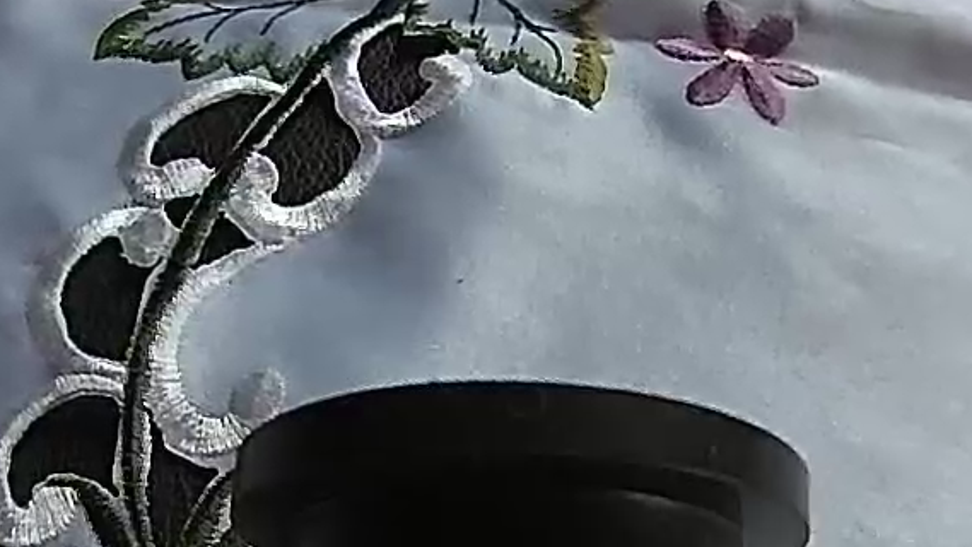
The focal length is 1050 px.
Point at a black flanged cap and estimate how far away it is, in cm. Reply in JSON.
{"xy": [453, 469], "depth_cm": 8.5}
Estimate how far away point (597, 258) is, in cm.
15.9
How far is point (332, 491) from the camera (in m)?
0.09
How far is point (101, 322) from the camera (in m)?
0.15
